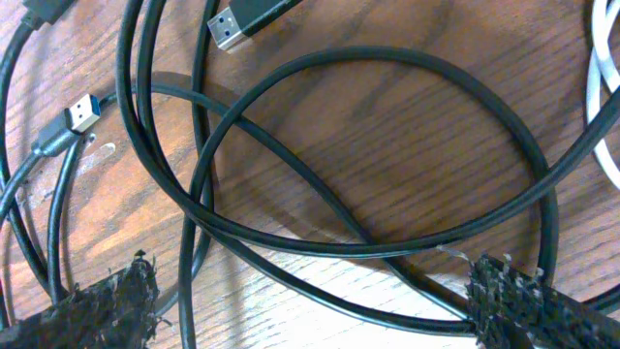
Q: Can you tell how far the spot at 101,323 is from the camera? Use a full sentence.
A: In this image, the depth of the spot at 101,323 is roughly 7.1 cm.
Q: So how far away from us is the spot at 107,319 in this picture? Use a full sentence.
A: The spot at 107,319 appears at a camera distance of 7.3 cm.
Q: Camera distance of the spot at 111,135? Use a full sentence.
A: The spot at 111,135 appears at a camera distance of 14.7 cm.
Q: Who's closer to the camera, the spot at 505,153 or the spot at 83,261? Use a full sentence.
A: Comparing the spot at 505,153 and the spot at 83,261, the smaller distance from the camera belongs to the spot at 505,153.
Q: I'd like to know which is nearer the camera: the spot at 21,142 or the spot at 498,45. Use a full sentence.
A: Checking the spot at 21,142 against the spot at 498,45, the one with less depth is the spot at 498,45.
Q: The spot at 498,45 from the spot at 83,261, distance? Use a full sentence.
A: The spot at 83,261 lies at a distance from the spot at 498,45 of about 20.1 cm.
